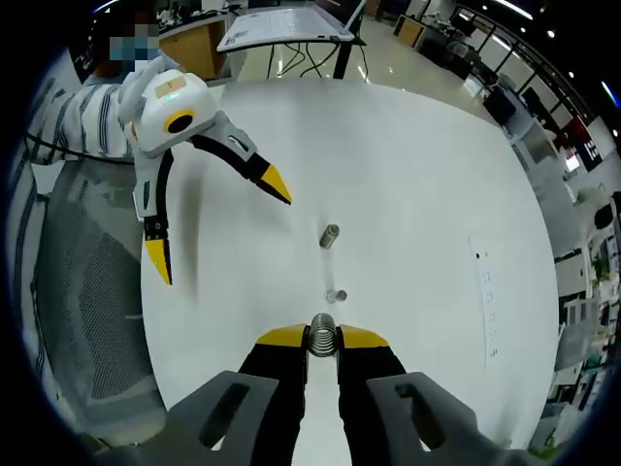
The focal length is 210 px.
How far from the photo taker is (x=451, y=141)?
40.9cm

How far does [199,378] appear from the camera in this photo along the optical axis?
19.1 centimetres

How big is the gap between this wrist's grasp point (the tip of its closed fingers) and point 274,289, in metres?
0.135

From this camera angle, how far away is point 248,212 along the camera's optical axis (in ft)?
0.892

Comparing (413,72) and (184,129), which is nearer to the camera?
(184,129)

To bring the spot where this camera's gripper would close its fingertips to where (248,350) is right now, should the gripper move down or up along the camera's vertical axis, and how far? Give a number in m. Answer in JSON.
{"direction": "down", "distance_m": 0.080}

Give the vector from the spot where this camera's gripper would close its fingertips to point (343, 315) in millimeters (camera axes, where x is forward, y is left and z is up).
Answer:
(123, -27, -38)

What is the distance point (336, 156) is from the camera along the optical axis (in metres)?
0.323

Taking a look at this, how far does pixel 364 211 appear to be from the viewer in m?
0.299

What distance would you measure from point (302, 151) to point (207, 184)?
161mm

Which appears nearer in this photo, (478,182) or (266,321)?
(266,321)

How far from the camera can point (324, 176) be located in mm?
307

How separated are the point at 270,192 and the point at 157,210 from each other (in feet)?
0.392

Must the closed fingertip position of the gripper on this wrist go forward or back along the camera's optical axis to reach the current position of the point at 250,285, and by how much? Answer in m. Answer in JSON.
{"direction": "forward", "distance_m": 0.118}

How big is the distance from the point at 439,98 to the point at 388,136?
2568 mm

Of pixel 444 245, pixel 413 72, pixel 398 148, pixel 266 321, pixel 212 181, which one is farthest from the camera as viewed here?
pixel 413 72

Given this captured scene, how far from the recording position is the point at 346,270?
10.53 inches

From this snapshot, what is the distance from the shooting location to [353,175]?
12.44 inches

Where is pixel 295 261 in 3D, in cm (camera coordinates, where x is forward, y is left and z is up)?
(26.1, 3.0, -3.1)

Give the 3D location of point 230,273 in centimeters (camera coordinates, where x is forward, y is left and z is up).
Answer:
(24.3, 11.3, -4.6)

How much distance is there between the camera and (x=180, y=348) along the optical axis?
0.655ft

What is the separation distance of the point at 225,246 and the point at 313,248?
0.388 ft

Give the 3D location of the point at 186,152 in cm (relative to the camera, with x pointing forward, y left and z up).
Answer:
(28.7, 23.3, 14.9)

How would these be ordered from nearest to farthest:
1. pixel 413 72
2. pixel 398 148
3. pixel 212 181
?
pixel 212 181, pixel 398 148, pixel 413 72

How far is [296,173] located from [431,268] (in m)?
0.258

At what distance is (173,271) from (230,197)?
135mm

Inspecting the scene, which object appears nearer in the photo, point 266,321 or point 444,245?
point 266,321
